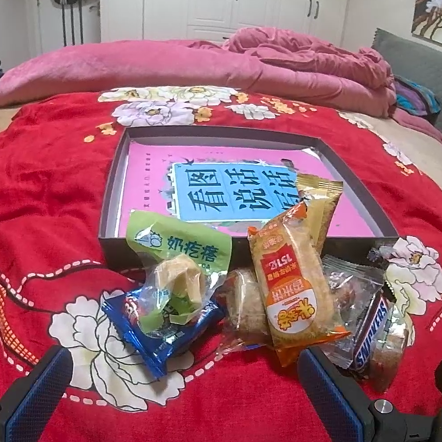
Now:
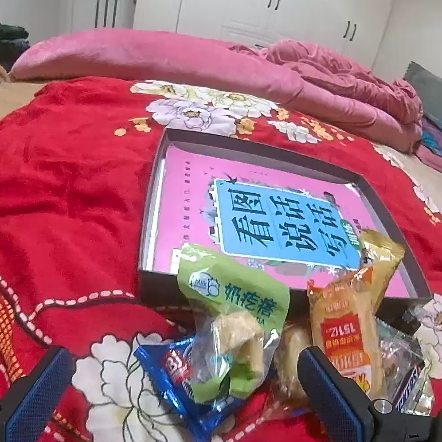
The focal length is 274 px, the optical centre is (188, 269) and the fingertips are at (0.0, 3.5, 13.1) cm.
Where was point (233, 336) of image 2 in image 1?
[170, 273]
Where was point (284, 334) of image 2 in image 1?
[231, 276]
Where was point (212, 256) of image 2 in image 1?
[155, 217]
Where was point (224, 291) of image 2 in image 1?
[167, 243]
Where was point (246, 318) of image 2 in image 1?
[182, 258]
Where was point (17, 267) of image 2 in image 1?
[6, 257]
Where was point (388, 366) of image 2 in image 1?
[342, 296]
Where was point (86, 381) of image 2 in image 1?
[60, 330]
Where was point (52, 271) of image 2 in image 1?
[33, 253]
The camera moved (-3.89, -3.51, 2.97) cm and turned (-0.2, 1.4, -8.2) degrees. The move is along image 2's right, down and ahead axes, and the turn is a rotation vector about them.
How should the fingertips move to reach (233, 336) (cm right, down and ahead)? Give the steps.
Match in image 1: (170, 273)
Lens distortion: small
Corrected for the turn = (170, 273) rotated by (0.2, -1.4, 8.2) degrees = (163, 269)
Parallax in x = 163 − 233 = -70 px
Pixels from centre = 163 − 188 = -25 px
Depth = (focal length × move right − pixels from centre × move ahead) / parallax = (274 × (-3.89) − (-25) × 2.97) / (-70) = (-1065.86 − (-74.25)) / (-70) = -991.61 / (-70) = 14.2 cm
Right of the camera ≈ 2.5 cm
Down from the camera ≈ 3.6 cm
From the fingertips = (right, down, depth) − fingertips = (2.5, 3.6, 14.2) − (0.0, 3.5, 13.1) = (2.5, 0.1, 1.1) cm
Between the fingers? maybe
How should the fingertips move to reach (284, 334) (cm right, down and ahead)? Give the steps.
Match in image 1: (231, 276)
Lens distortion: too large to triangulate
Depth ≈ 17.9 cm
Right of the camera ≈ 6.7 cm
Down from the camera ≈ 4.5 cm
From the fingertips = (right, down, depth) − fingertips = (6.7, 4.5, 17.9) − (0.0, 3.5, 13.1) = (6.7, 1.0, 4.8) cm
Between the fingers? no
